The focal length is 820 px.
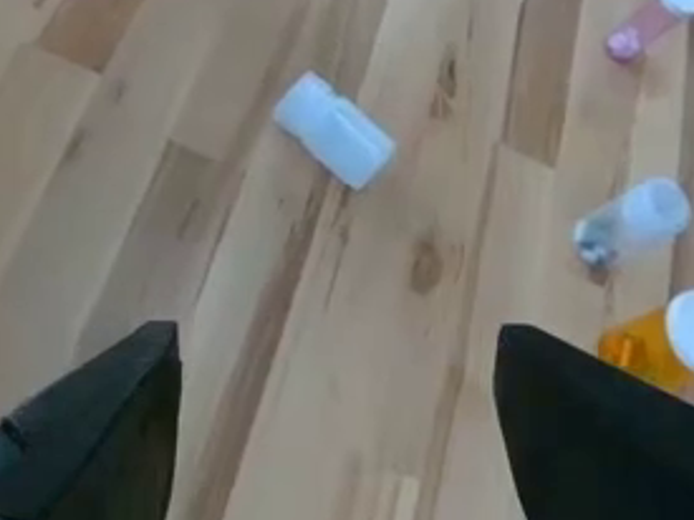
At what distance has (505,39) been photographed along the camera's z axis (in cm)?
53.1

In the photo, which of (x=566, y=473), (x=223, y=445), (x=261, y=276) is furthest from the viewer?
(x=261, y=276)

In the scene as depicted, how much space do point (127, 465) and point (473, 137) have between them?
0.435 meters

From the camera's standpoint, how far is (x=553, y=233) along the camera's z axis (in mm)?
491

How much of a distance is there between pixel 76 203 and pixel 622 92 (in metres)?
0.366

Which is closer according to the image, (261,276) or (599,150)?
(261,276)

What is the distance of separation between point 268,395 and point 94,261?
0.104 meters

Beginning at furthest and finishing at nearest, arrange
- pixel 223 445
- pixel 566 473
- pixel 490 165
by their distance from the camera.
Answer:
pixel 490 165
pixel 223 445
pixel 566 473

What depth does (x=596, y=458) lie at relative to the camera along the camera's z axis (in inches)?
3.26

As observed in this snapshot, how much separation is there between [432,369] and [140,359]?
34.6cm

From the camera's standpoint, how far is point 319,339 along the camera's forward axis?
41.0 cm

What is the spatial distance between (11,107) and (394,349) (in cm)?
22.7

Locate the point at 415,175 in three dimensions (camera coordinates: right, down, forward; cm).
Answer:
(3.7, -4.8, 46.6)

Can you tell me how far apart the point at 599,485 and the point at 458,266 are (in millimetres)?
376

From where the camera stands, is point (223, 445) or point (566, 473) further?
point (223, 445)

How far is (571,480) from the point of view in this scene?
8.8cm

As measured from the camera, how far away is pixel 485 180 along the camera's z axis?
0.485 metres

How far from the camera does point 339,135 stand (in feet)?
1.394

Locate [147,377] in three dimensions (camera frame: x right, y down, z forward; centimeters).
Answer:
(-2.1, 1.2, 8.6)

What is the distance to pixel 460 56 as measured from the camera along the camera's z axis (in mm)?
511

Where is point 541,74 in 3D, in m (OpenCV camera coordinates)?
(0.124, -0.120, 0.532)

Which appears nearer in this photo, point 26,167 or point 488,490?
point 26,167

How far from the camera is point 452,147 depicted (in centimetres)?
48.4
